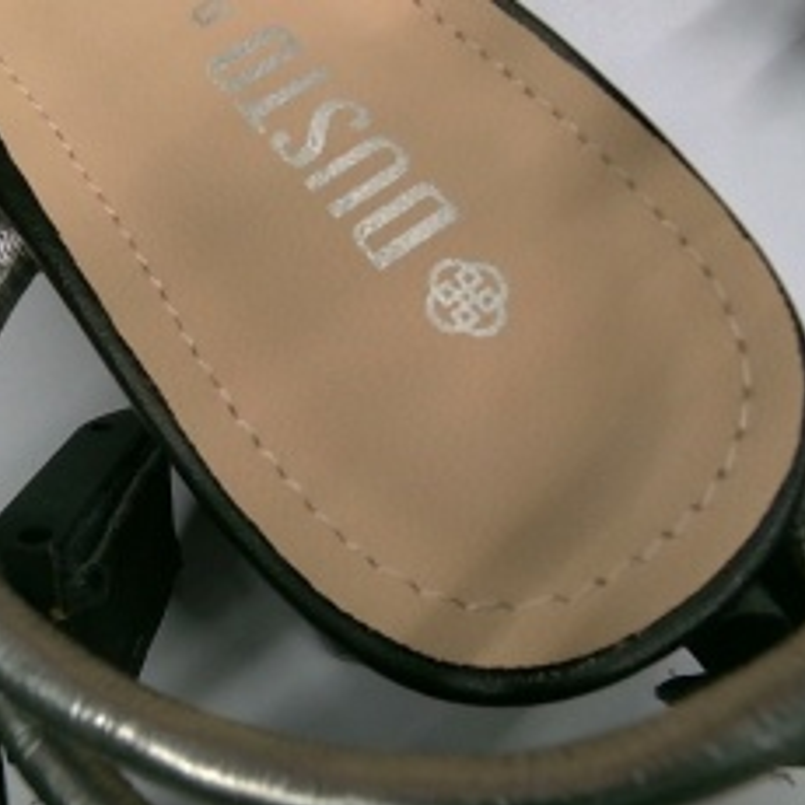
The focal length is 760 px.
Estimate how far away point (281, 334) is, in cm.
7.2
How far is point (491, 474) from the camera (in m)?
0.069
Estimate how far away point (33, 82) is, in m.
0.075
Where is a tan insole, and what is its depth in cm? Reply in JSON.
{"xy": [439, 295], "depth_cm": 7.3}
